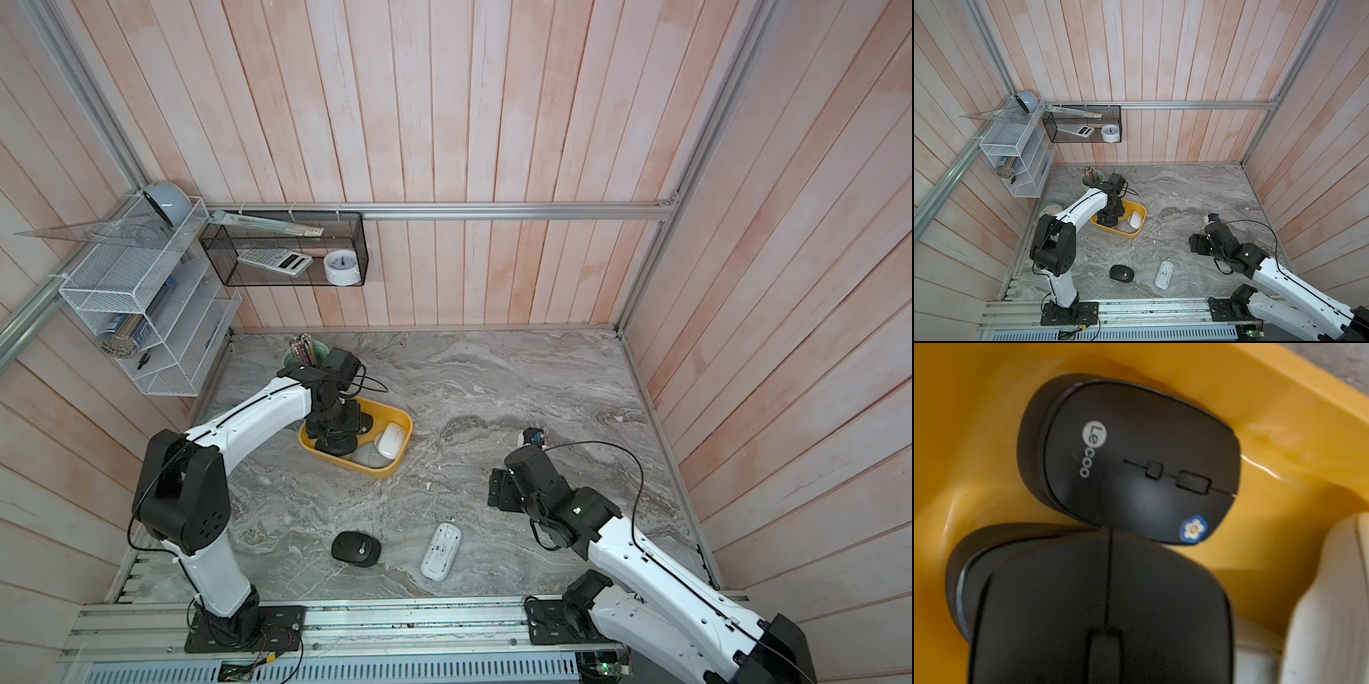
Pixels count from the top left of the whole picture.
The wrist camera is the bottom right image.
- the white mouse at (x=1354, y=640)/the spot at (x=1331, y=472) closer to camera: The white mouse at (x=1354, y=640).
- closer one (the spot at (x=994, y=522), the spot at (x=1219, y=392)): The spot at (x=1219, y=392).
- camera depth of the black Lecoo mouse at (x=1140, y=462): 13.1cm.
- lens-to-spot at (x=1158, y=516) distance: 13.9cm.
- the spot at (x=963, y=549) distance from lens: 13.8cm.
